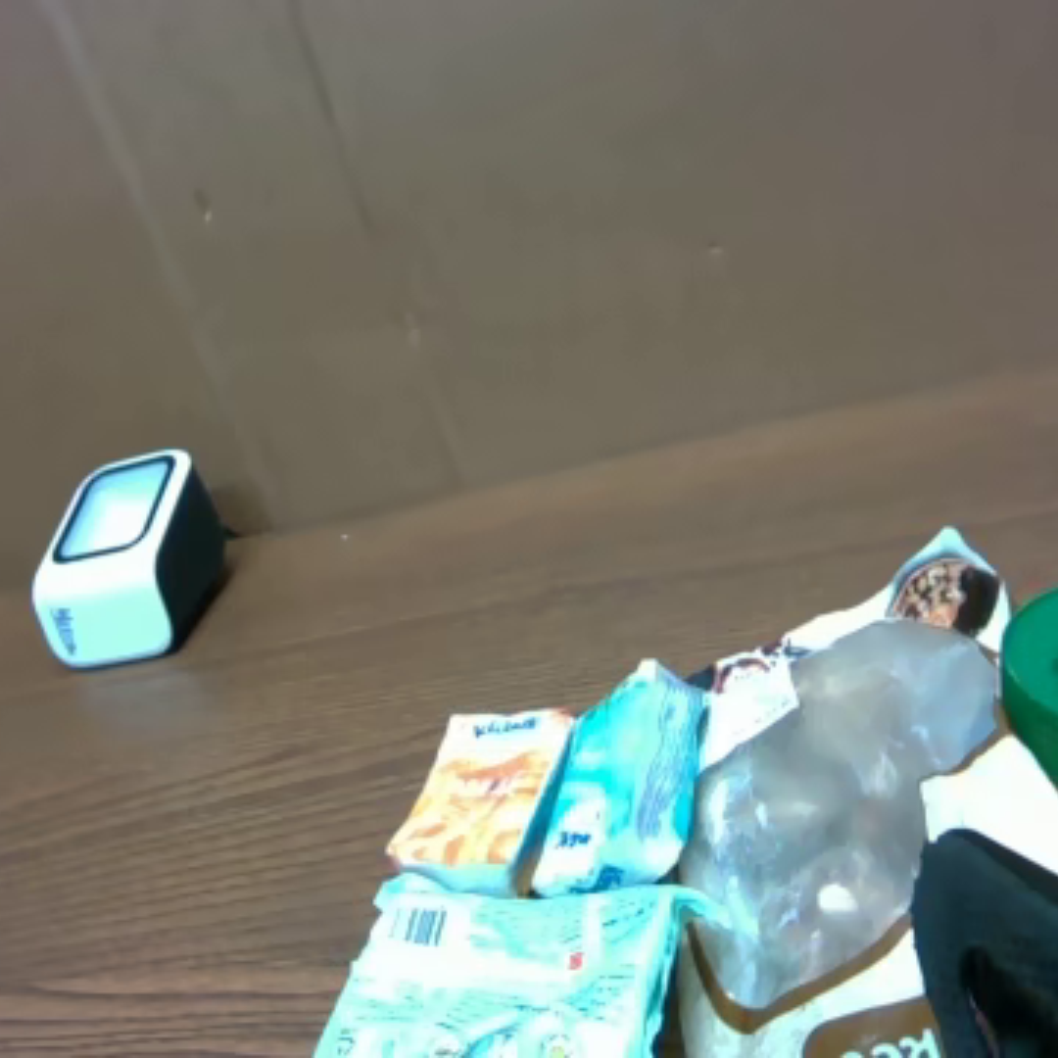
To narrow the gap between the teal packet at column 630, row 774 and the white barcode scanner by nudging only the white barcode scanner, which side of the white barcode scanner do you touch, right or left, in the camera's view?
left
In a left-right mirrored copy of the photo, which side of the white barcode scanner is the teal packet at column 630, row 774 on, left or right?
left
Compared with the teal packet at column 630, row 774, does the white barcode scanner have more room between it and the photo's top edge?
no
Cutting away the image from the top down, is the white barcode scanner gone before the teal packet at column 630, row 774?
yes
